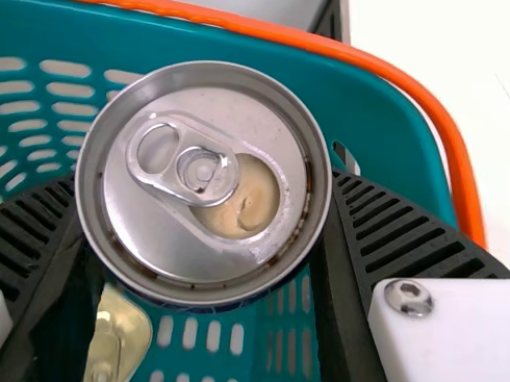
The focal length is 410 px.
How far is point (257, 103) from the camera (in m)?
0.109
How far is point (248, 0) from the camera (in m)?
0.368
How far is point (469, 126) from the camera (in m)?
0.258
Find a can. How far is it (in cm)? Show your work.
Position in the image: (203, 177)
Edge pixels: (98, 255), (310, 114)
Size in the image = √((310 - 98)² + (255 - 114)²) = 255 px
Actual size ≈ 6.2 cm
Distance = focal length × actual size / size in the image = 410 × 6.2 / 255 = 10.0 cm
